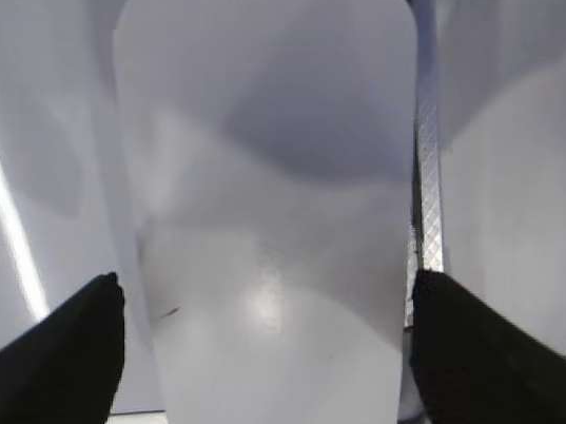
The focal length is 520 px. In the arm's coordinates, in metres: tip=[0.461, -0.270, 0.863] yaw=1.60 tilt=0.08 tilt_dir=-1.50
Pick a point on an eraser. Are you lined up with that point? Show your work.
Eraser: pixel (265, 216)
Where the gripper would land: (265, 304)
Error right in the picture ≈ 0.000 m
Error up in the picture ≈ 0.023 m
Picture right, in the arm's axes = (cos(yaw), sin(yaw)) = (cos(1.60), sin(1.60)) = (-0.029, 1.000)
Picture up, in the arm's axes = (-sin(yaw), cos(yaw)) = (-1.000, -0.029)
Move = error right · picture right + error up · picture up = 0.000 · (-0.029, 1.000) + 0.023 · (-1.000, -0.029) = (-0.023, -0.001) m
New position = tip + move = (0.461, -0.270) + (-0.023, -0.001) = (0.438, -0.271) m
Length of the move = √((-0.023)² + (-0.001)²) = 0.023 m
Lined up (within 0.02 m)? 0.023 ≥ 0.02, so no
